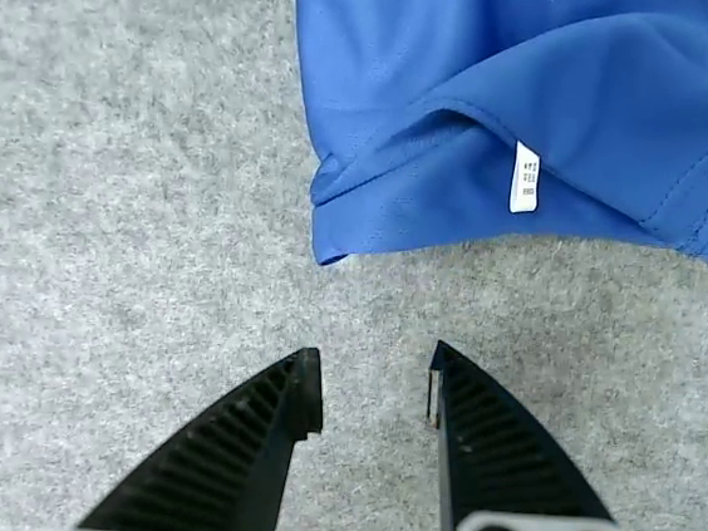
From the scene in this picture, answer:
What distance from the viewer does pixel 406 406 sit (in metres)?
0.236

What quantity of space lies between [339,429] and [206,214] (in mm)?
106

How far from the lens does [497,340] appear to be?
22.7 cm

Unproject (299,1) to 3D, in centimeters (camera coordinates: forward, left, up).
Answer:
(17.9, 1.7, 8.2)

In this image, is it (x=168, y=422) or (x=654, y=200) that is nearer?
(x=654, y=200)

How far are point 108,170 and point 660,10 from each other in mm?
188

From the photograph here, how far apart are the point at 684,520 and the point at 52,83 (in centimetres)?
31.6

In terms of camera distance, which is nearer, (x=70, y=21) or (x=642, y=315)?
(x=70, y=21)

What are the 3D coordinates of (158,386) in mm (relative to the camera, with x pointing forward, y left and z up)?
(229, 79, -49)

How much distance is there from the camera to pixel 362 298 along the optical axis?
8.61 inches

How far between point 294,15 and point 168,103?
0.166 ft

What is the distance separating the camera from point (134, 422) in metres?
0.235

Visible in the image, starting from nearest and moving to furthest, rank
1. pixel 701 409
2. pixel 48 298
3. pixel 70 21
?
pixel 70 21, pixel 48 298, pixel 701 409

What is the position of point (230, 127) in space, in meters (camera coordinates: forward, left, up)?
(0.195, 0.042, 0.047)

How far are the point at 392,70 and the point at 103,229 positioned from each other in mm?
116

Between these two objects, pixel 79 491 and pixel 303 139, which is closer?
pixel 303 139

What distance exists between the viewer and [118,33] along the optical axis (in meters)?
0.184

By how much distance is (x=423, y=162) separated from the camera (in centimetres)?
16.4

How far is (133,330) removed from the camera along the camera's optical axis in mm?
220

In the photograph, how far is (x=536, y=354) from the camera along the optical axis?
23.0 cm

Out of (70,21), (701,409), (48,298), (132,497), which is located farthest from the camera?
(701,409)

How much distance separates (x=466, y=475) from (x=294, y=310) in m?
0.138

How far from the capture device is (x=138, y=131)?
194mm
